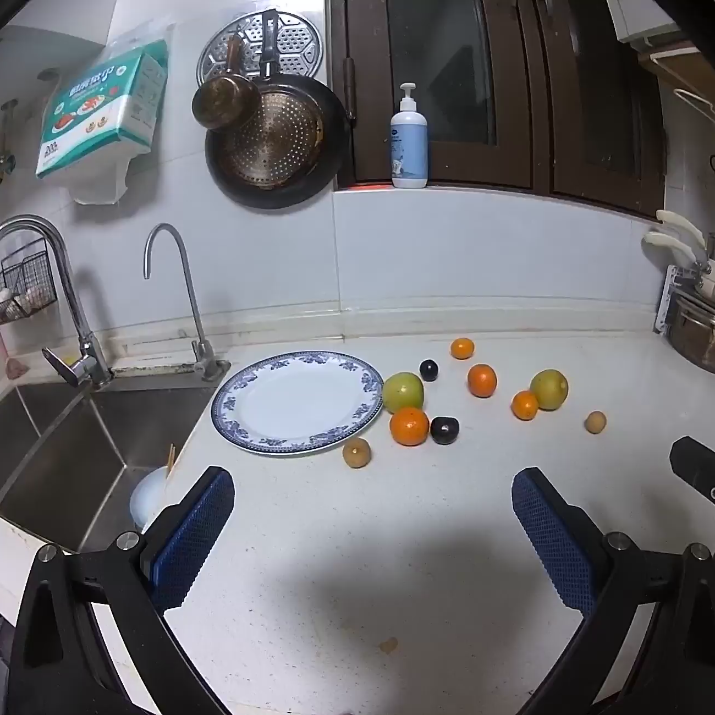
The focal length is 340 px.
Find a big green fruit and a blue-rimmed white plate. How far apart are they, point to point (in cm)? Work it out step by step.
Big green fruit: at (402, 390), depth ≈ 36.6 cm
Blue-rimmed white plate: at (292, 403), depth ≈ 41.2 cm
Gap in the image plane ≈ 13.4 cm
Depth gap = 41.2 − 36.6 = 4.6 cm
Distance = √(gap in the image plane² + depth gap²) = √(13.4² + 4.6²) = 14.2 cm
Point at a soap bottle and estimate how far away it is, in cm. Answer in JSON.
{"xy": [408, 130], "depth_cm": 42.1}
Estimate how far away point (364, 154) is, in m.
0.494
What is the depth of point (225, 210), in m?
0.468
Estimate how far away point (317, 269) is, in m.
0.534
